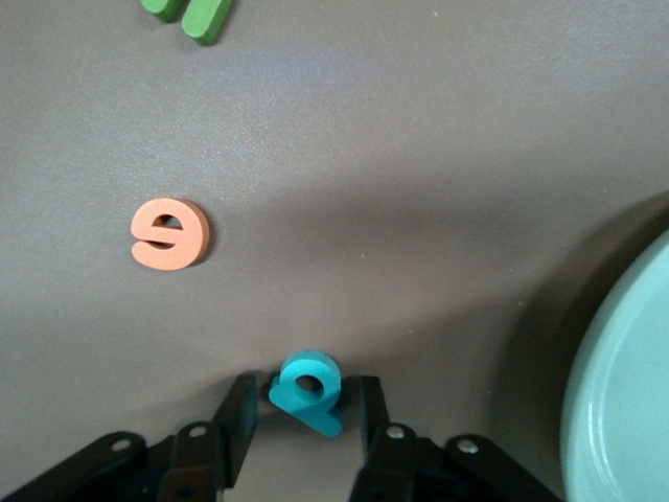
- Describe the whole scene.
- A few colourful letter-shaped pieces lie on a plain grey surface: an orange one, a blue one, and a green one cut off by the top edge. The black jaws of a gripper are on either side of the blue piece. Part of a pale turquoise rounded object, perhaps a plate or bowl, is at the right.
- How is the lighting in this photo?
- Fairly dim, with soft shadows.
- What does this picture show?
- It shows a black gripper around a blue letter-shaped piece on a grey surface, with other coloured letter pieces and a pale turquoise rounded object nearby.
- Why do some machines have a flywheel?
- A flywheel stores rotational energy and helps keep the machine's speed steady.
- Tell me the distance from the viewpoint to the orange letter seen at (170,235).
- approximately 0.141 metres
